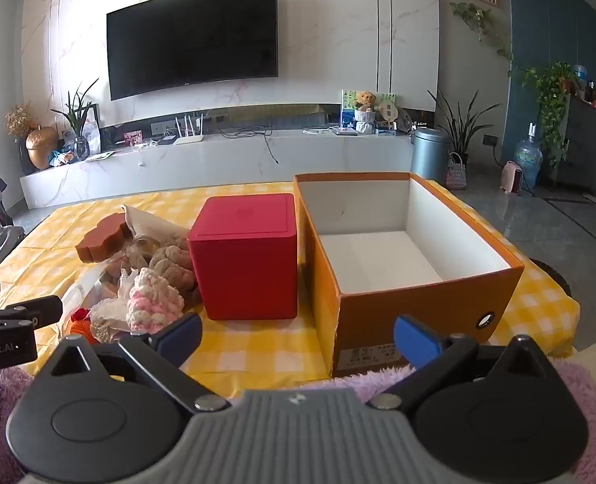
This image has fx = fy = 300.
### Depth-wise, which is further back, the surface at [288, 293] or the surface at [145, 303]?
surface at [288, 293]

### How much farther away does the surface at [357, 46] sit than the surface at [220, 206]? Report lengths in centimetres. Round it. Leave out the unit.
135

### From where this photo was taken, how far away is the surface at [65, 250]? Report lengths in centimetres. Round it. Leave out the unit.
50

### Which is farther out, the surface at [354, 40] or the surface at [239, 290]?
surface at [354, 40]

